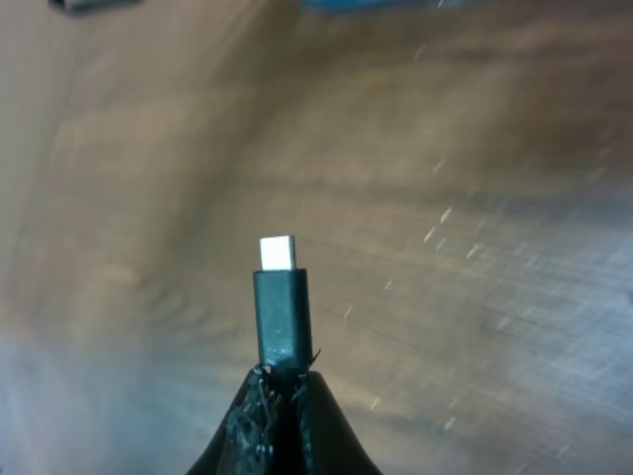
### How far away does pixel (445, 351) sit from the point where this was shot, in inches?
Depth: 6.6 in.

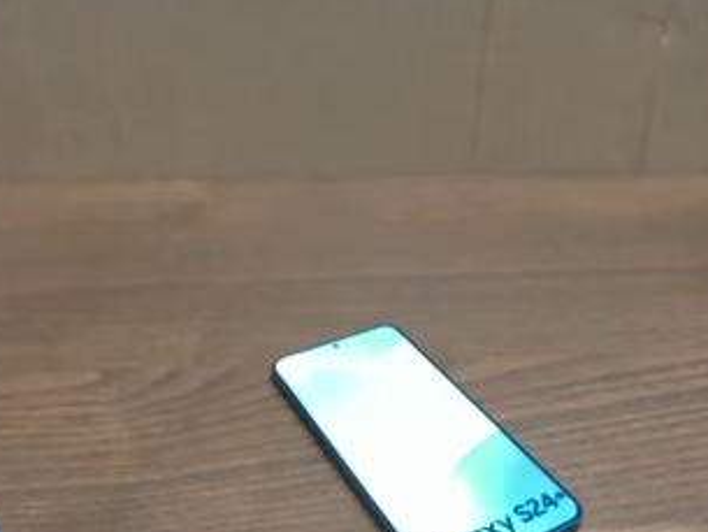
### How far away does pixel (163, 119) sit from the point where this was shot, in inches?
Depth: 22.4 in.

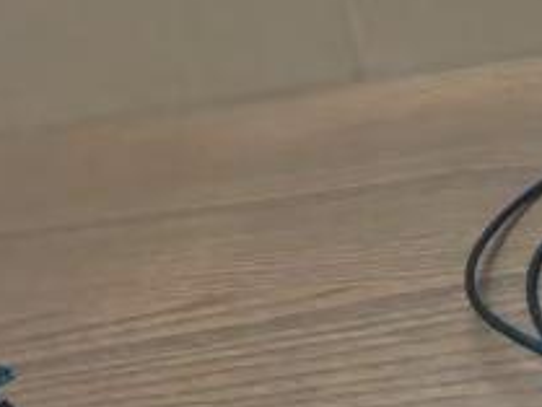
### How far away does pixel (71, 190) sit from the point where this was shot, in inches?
Depth: 24.8 in.

